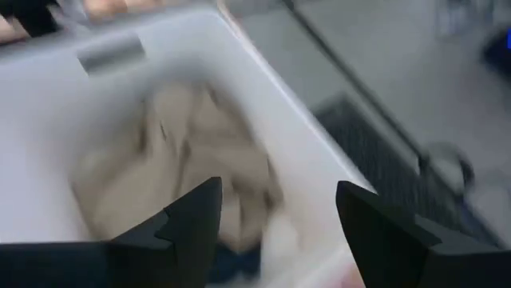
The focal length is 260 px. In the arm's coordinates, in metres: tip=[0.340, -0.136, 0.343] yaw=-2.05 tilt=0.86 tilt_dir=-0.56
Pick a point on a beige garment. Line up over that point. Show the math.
Beige garment: at (188, 156)
Going straight down, the gripper lands at: (245, 256)
Offset right in the picture: about -0.084 m
Offset up in the picture: about 0.120 m
Picture right, in the arm's axes = (cos(yaw), sin(yaw)) = (cos(-2.05), sin(-2.05)) = (-0.461, -0.887)
Picture up, in the arm's axes = (-sin(yaw), cos(yaw)) = (0.887, -0.461)
Move = offset right * picture right + offset up * picture up = -0.084 * (-0.461, -0.887) + 0.120 * (0.887, -0.461) = (0.145, 0.019) m
New position = tip + move = (0.340, -0.136) + (0.145, 0.019) = (0.485, -0.117) m
Distance to move = sqrt(0.145^2 + 0.019^2) = 0.146 m
Lined up before moving (within 0.02 m)? 0.146 >= 0.02, so no
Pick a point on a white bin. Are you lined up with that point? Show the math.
White bin: at (271, 88)
Going straight down, the gripper lands at: (245, 256)
Offset right in the picture: about 0.023 m
Offset up in the picture: about 0.182 m
Picture right, in the arm's axes = (cos(yaw), sin(yaw)) = (cos(-2.05), sin(-2.05)) = (-0.461, -0.887)
Picture up, in the arm's axes = (-sin(yaw), cos(yaw)) = (0.887, -0.461)
Move = offset right * picture right + offset up * picture up = 0.023 * (-0.461, -0.887) + 0.182 * (0.887, -0.461) = (0.151, -0.104) m
New position = tip + move = (0.340, -0.136) + (0.151, -0.104) = (0.491, -0.240) m
Distance to move = sqrt(0.151^2 + (-0.104)^2) = 0.183 m
Lined up (within 0.02 m)? 0.183 >= 0.02, so no
